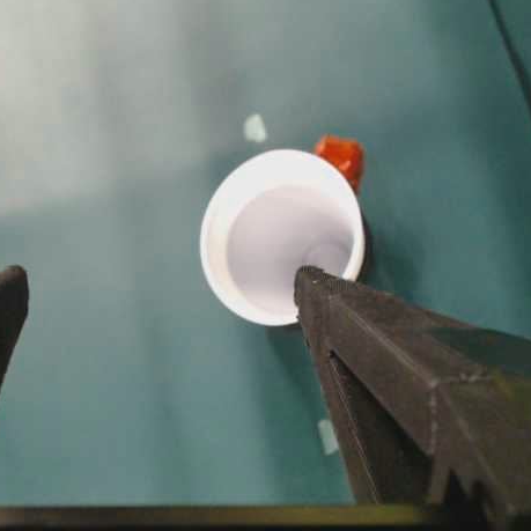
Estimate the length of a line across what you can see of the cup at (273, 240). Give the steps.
Actual size: about 8.0 cm
Edge pixels: (210, 286), (350, 184)
Size in the image = sqrt((350 - 210)^2 + (286 - 184)^2) = 173 px
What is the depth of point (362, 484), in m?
0.098
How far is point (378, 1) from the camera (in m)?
0.441
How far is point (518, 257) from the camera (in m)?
0.393
